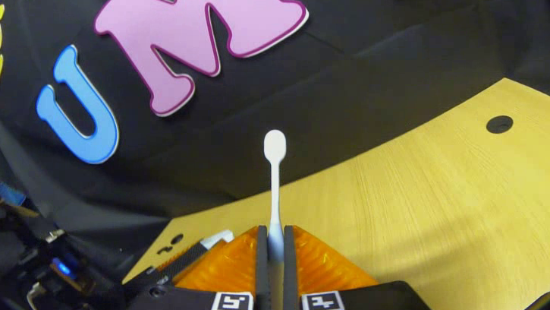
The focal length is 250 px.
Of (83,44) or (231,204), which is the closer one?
(83,44)

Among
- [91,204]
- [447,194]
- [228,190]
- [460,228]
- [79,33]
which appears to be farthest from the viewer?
[91,204]

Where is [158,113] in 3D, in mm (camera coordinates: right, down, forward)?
(-244, -91, 464)

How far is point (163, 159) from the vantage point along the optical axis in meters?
0.56

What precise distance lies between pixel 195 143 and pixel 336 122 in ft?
0.98

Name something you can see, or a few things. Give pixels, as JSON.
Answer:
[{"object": "toothbrush", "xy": [273, 187]}]

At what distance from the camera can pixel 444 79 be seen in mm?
358

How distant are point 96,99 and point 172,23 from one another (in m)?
0.29

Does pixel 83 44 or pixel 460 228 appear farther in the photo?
pixel 83 44

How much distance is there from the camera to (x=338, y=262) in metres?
0.10

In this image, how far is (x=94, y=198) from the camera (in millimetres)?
725

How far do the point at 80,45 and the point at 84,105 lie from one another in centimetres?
16.7

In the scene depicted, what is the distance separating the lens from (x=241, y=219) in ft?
1.87

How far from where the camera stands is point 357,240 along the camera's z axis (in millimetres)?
325

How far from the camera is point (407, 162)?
0.39 m

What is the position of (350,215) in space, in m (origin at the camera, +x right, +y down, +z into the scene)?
(0.123, 0.115, 0.380)

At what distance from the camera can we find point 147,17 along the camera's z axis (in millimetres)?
336

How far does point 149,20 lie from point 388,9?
41.8 cm
